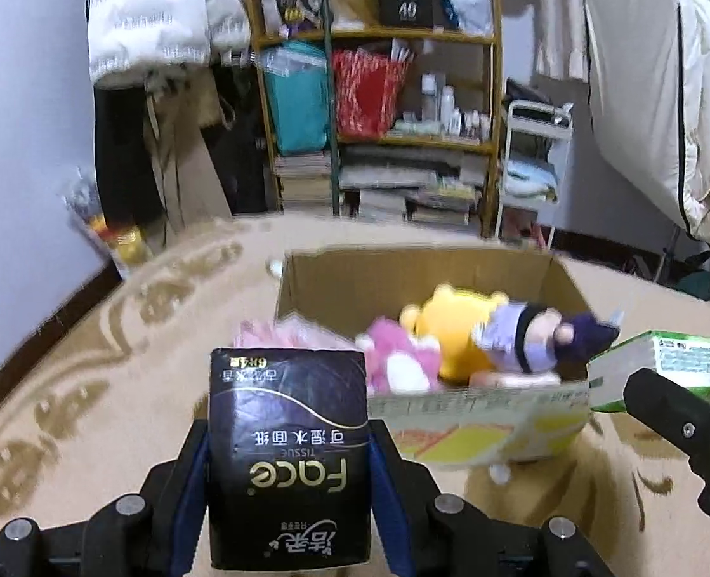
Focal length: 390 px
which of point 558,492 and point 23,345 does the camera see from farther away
point 23,345

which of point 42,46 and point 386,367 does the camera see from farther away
point 42,46

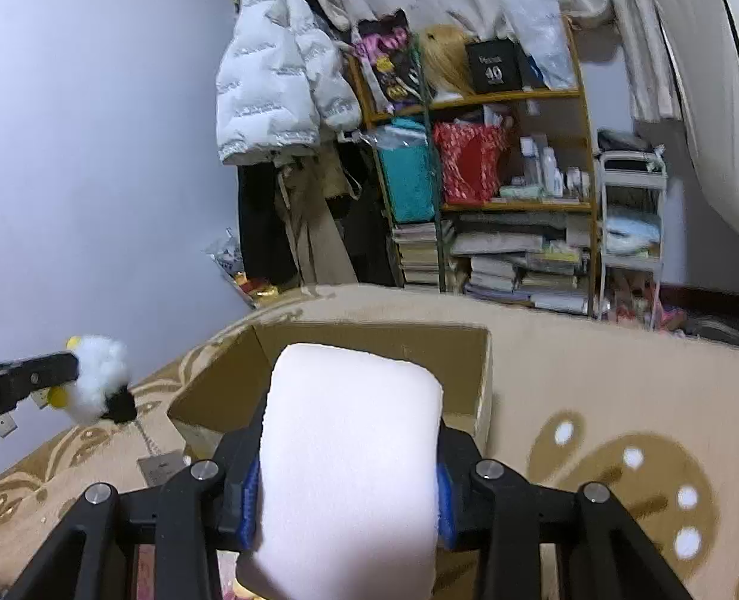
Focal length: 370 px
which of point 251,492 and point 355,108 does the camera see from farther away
point 355,108

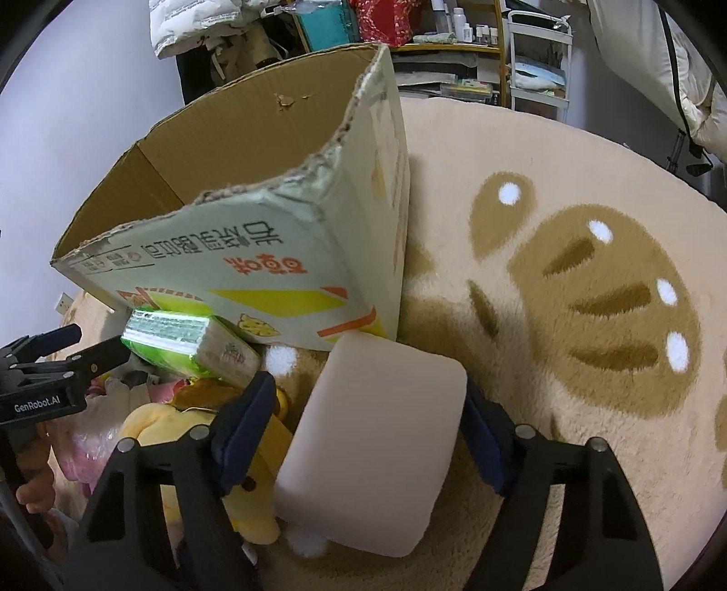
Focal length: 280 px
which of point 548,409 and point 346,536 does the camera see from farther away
point 548,409

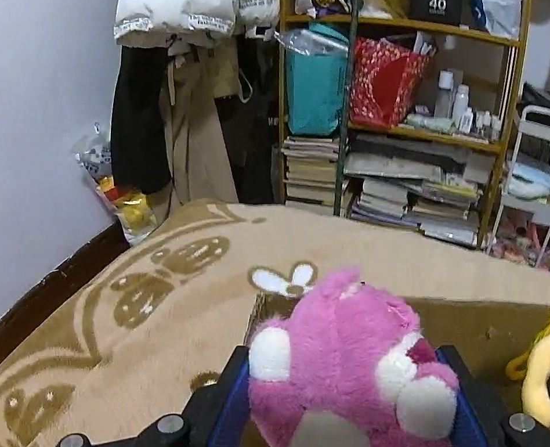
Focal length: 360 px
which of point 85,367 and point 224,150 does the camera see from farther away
point 224,150

